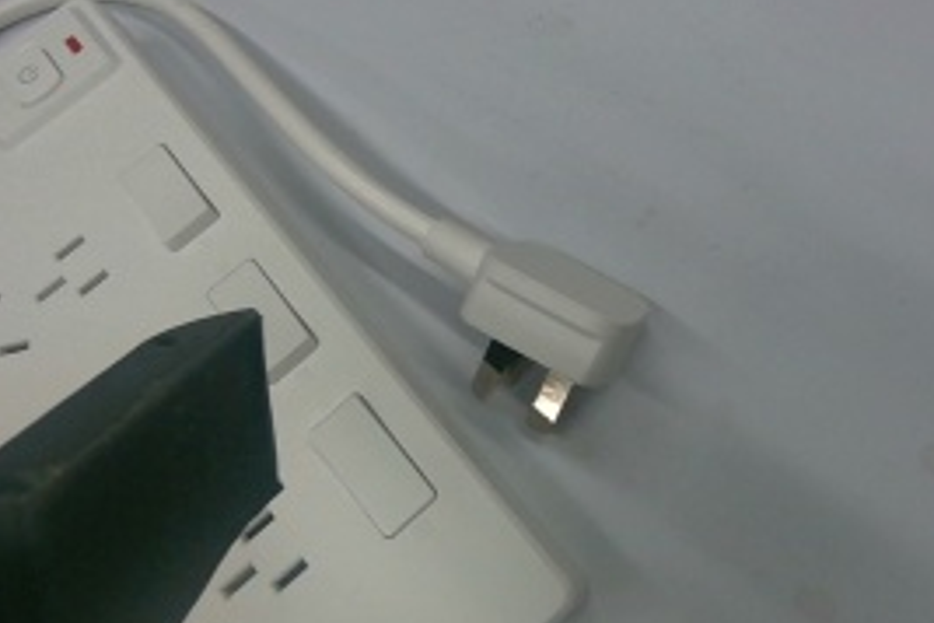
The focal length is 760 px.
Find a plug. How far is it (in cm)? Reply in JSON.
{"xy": [557, 316], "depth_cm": 15.6}
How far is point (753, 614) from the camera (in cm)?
16.5
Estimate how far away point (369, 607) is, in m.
0.15
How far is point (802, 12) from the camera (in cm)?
21.5
